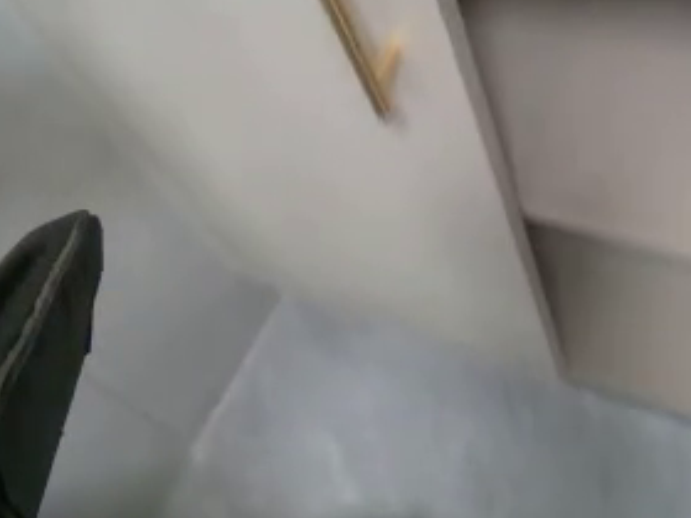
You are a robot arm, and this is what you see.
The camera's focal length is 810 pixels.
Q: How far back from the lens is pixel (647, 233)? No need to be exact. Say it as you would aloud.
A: five hundred fifty-seven millimetres
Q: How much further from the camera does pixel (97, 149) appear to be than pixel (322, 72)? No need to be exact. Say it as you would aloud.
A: two hundred seventy-nine millimetres
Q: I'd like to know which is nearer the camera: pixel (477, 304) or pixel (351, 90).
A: pixel (351, 90)
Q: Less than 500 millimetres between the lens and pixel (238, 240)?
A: no
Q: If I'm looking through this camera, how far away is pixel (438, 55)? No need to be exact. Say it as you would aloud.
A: four hundred ten millimetres
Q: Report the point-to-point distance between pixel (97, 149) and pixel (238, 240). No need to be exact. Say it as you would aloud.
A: one hundred eighty-three millimetres
